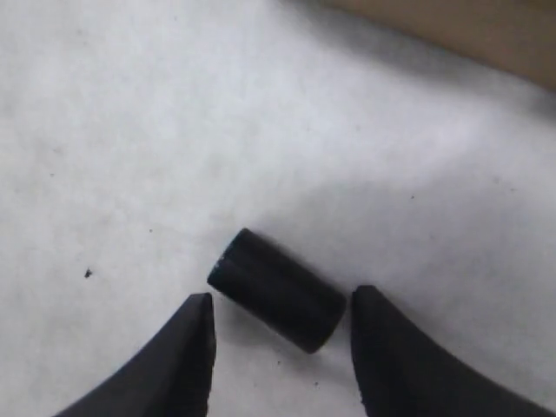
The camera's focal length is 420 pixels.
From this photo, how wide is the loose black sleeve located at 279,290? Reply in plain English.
The physical width of the loose black sleeve located at 279,290 comes out to 0.7 inches.
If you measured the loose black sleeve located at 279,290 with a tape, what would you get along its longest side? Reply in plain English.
The true length of the loose black sleeve located at 279,290, not its pixel size, is 1.4 inches.
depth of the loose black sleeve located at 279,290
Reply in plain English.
The camera's distance to the loose black sleeve located at 279,290 comes out to 4.4 inches.
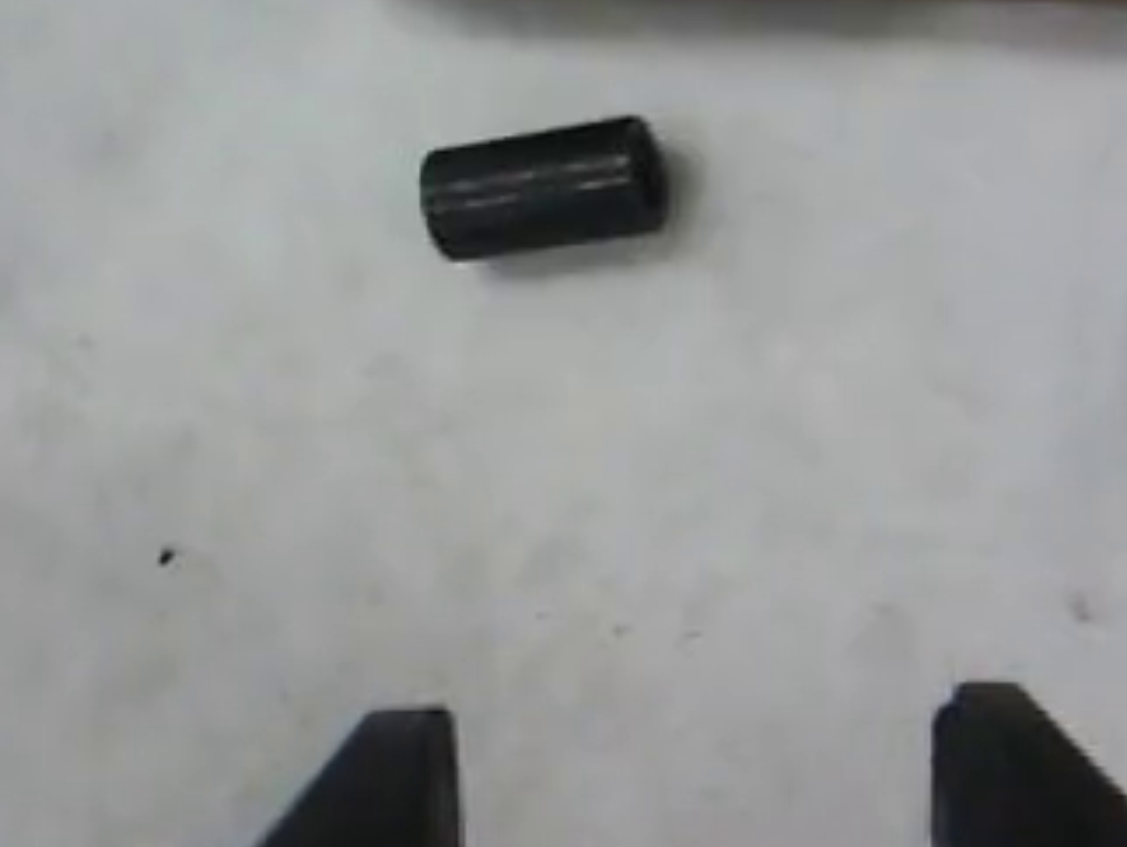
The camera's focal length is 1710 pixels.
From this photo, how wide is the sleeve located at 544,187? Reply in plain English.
The physical width of the sleeve located at 544,187 comes out to 0.7 inches.
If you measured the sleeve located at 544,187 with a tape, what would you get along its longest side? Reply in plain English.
The true length of the sleeve located at 544,187, not its pixel size, is 1.4 inches.
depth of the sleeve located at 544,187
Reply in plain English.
The camera's distance to the sleeve located at 544,187 comes out to 9.9 inches.
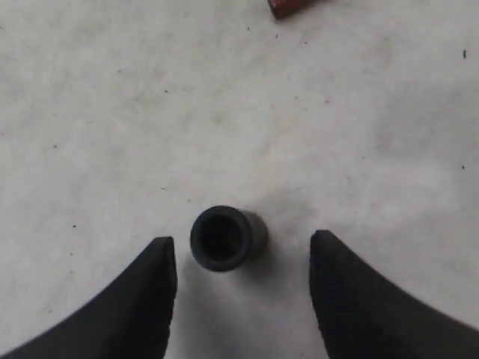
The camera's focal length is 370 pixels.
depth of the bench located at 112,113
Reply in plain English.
The camera's distance to the bench located at 112,113 comes out to 6.0 inches.
